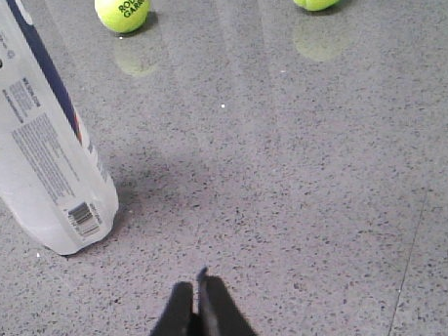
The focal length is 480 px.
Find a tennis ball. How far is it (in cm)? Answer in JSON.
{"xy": [122, 2], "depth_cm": 58.3}
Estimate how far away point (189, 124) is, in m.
0.433
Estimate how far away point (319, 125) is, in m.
0.383
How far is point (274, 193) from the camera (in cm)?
34.0
